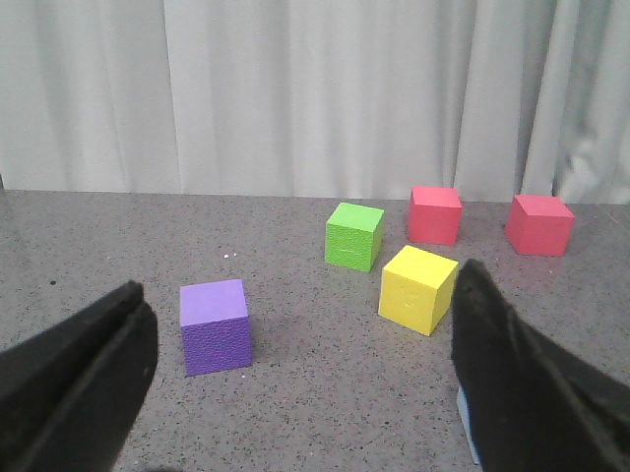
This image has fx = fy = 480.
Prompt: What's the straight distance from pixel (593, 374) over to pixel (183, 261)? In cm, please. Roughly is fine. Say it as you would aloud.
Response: Fifty-nine centimetres.

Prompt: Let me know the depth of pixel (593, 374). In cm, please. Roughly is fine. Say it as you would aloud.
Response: Seven centimetres.

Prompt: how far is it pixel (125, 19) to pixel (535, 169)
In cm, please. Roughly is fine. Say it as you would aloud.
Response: Sixty-five centimetres.

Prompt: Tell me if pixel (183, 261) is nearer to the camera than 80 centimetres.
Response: Yes.

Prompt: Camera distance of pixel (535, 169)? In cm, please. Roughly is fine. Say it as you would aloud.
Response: Seventy-six centimetres.

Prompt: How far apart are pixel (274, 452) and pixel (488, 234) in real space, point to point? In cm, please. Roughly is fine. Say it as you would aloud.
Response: Forty-five centimetres.

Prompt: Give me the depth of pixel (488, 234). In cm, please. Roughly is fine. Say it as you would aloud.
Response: Sixty-nine centimetres.

